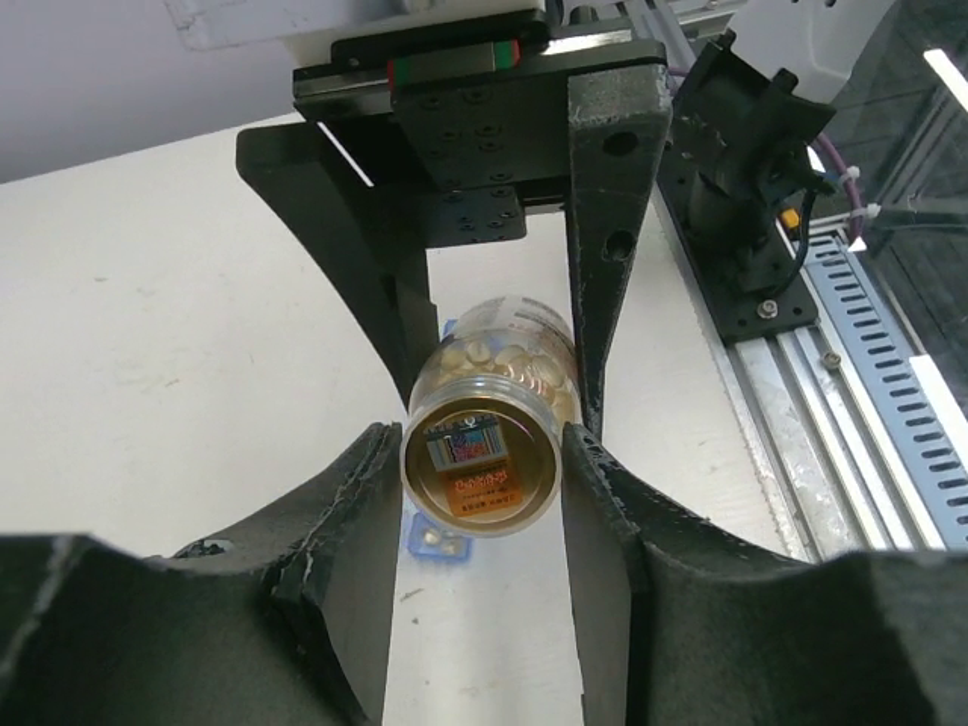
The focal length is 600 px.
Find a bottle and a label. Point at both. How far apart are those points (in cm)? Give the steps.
Bottle: at (495, 392), depth: about 14.1 cm
Label: at (489, 487), depth: about 14.5 cm
Offset across the image: about 2.3 cm
Depth offset = 14.5 - 14.1 = 0.4 cm
Distance = sqrt(offset across the image^2 + depth offset^2) = sqrt(2.3^2 + 0.4^2) = 2.3 cm
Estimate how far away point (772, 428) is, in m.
0.395
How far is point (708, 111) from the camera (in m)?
0.355
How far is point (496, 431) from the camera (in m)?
0.140
